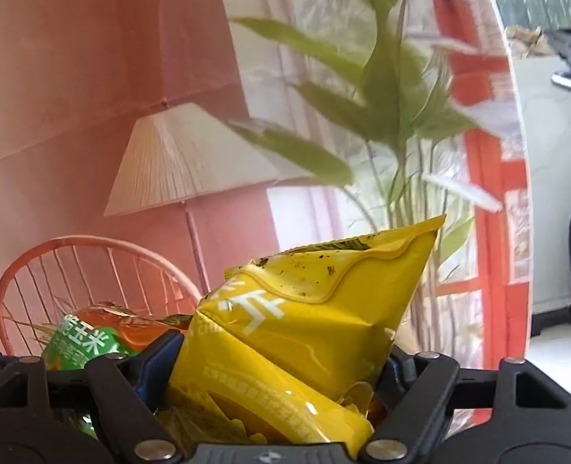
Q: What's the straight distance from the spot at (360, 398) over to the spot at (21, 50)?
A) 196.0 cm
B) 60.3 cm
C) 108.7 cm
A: B) 60.3 cm
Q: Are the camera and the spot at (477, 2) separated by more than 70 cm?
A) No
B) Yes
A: A) No
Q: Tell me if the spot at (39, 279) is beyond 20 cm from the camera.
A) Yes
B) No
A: A) Yes
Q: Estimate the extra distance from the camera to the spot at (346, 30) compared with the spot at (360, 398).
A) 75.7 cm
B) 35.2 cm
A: B) 35.2 cm
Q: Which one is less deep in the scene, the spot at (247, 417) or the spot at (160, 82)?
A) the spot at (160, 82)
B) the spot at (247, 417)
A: B) the spot at (247, 417)
